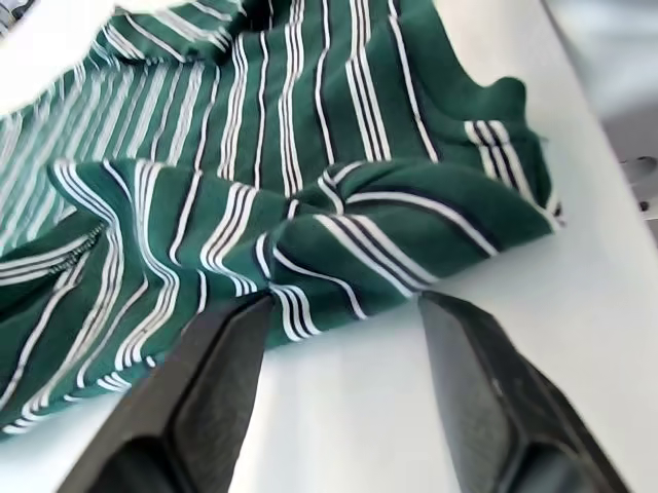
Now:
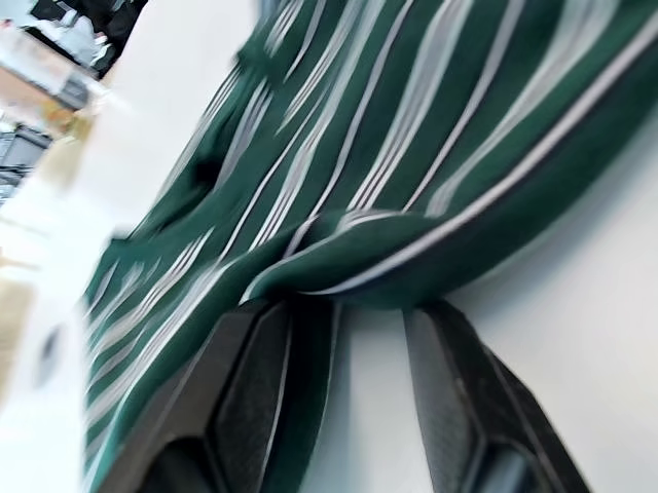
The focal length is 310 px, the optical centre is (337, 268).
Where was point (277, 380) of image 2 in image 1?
on the gripper
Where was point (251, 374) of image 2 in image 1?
on the gripper
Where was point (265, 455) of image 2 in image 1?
on the gripper
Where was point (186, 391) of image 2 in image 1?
on the gripper
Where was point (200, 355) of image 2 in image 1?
on the gripper
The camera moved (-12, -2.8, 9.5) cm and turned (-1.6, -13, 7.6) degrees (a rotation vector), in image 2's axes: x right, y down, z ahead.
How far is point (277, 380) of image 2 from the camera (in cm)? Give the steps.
In image 1: it moves with the camera, so can't triangulate
Estimated depth ≈ 8.0 cm
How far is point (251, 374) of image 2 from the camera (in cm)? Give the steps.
In image 1: it moves with the camera, so can't triangulate
Estimated depth ≈ 6.5 cm
